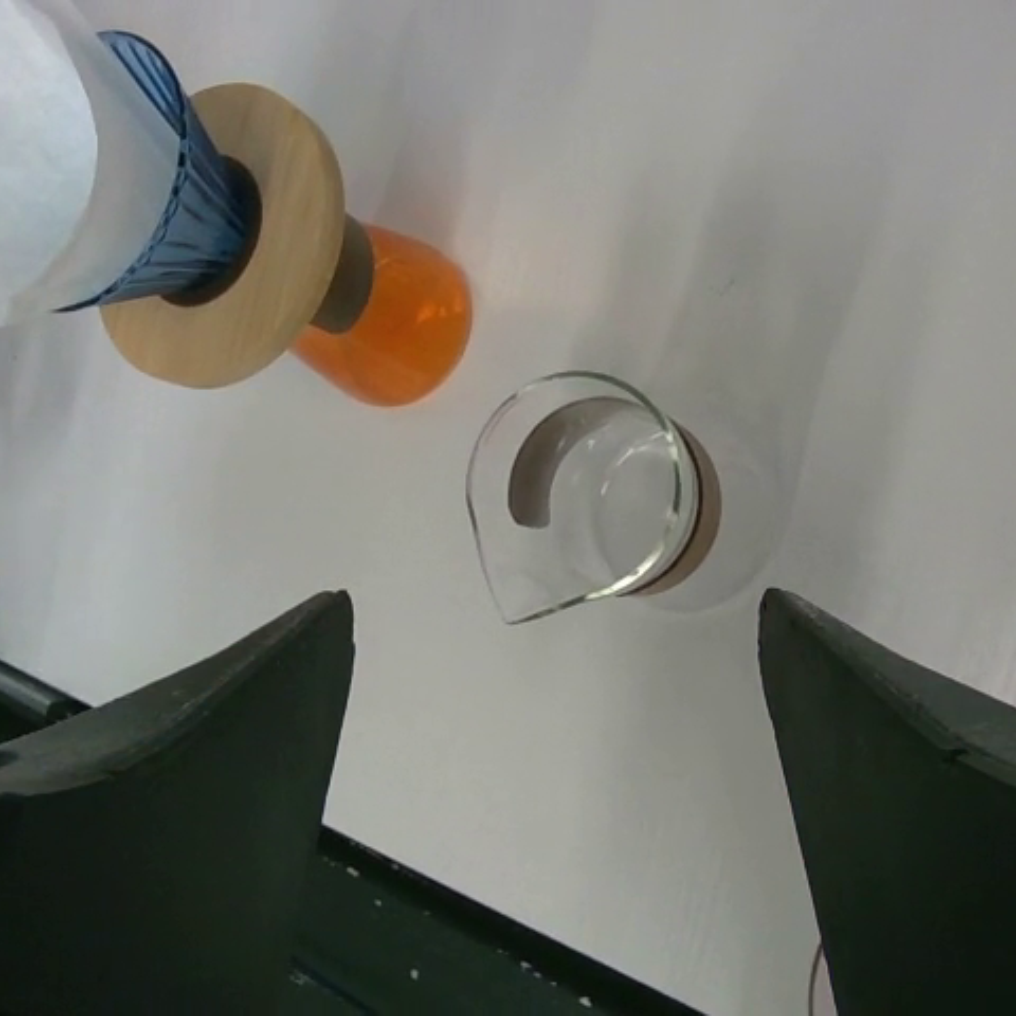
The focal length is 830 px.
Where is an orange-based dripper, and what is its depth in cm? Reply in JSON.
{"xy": [388, 333], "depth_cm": 38.5}
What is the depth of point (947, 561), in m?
0.335
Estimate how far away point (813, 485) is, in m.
0.358
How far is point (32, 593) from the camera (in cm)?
55.0
